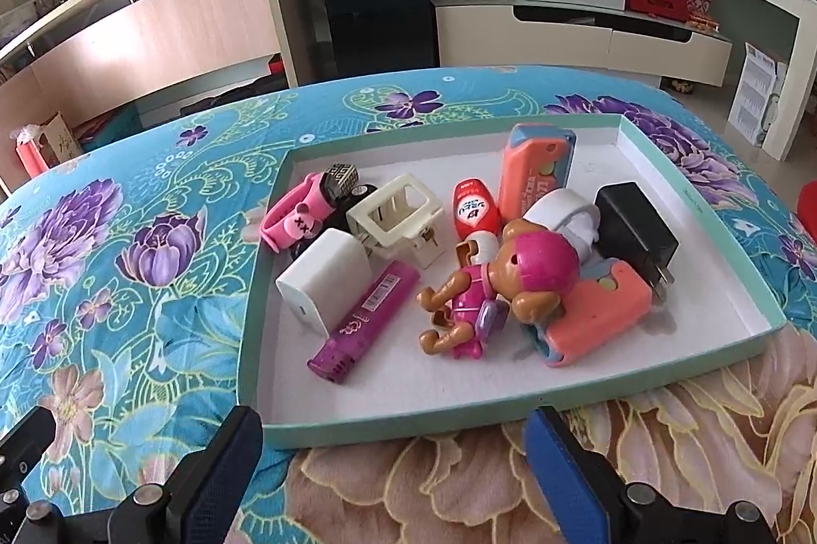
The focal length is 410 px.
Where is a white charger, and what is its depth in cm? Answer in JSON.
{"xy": [320, 273], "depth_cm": 19.6}
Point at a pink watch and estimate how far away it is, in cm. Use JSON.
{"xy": [293, 216], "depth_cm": 21.5}
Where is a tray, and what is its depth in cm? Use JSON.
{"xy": [393, 429], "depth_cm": 16.8}
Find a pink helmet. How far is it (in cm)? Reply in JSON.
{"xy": [551, 261], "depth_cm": 16.4}
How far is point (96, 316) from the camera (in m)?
0.258
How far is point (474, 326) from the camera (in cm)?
18.9
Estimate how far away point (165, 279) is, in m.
0.276
